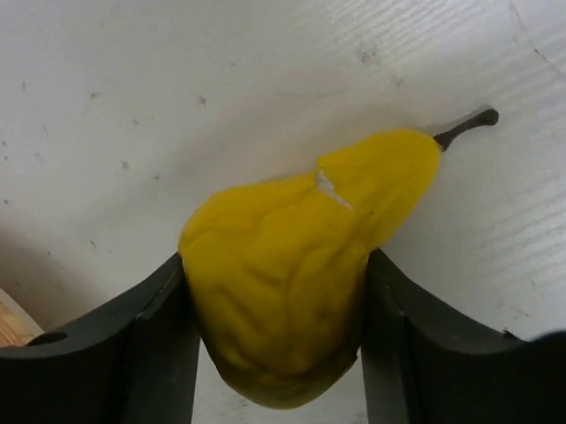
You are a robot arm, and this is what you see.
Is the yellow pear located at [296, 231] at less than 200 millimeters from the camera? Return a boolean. True
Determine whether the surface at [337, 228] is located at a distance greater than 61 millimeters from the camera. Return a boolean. True
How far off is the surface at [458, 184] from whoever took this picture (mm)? 139 millimeters
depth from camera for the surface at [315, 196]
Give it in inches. 4.9 inches
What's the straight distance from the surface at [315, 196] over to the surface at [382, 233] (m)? 0.025 meters
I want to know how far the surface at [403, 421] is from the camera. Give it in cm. 6.4 centimeters
